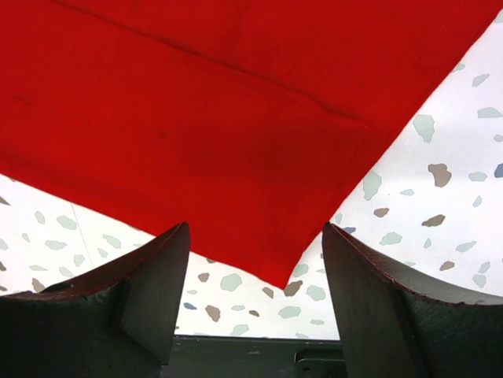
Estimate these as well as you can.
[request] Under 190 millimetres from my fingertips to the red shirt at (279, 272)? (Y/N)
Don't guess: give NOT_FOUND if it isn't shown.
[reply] Y
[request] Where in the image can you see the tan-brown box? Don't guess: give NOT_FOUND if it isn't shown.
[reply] NOT_FOUND
